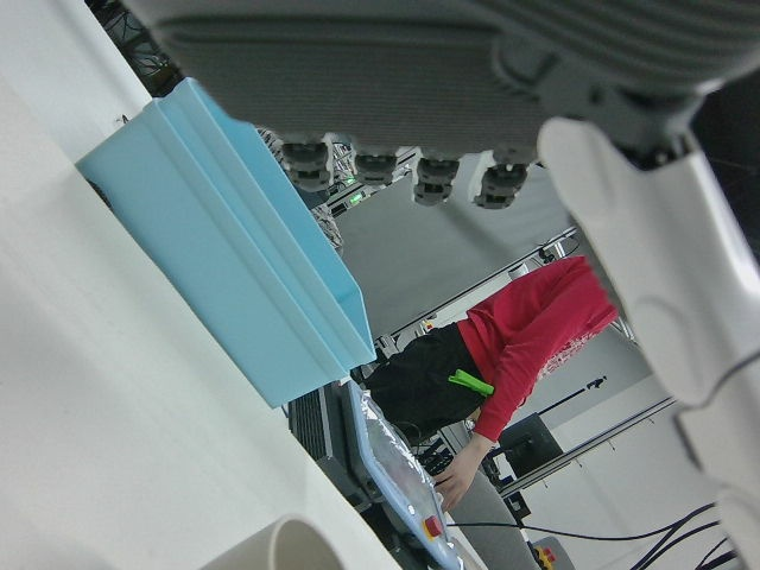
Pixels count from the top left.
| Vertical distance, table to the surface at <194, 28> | 19.9cm. |
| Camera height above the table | 20.8cm. |
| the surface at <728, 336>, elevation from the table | 23.7cm. |
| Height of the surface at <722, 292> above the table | 23.9cm. |
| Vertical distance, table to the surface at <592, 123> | 23.8cm. |
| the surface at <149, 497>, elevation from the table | 0.0cm. |
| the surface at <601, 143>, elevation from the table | 23.7cm. |
